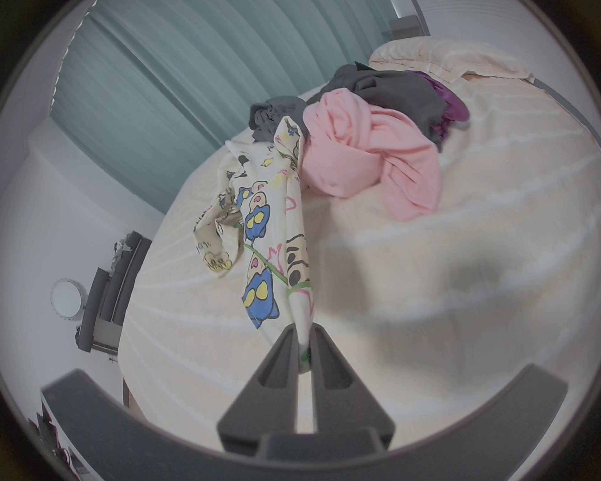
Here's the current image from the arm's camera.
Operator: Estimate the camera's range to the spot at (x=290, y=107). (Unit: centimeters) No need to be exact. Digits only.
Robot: 25
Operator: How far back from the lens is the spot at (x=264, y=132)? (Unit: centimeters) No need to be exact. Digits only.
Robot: 29
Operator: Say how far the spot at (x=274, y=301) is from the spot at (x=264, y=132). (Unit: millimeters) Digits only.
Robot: 329
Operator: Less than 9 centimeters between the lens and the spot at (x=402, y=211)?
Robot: Nope.
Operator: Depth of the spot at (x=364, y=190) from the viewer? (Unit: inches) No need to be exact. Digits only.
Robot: 7
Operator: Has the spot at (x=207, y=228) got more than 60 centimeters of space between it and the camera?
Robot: Nope.
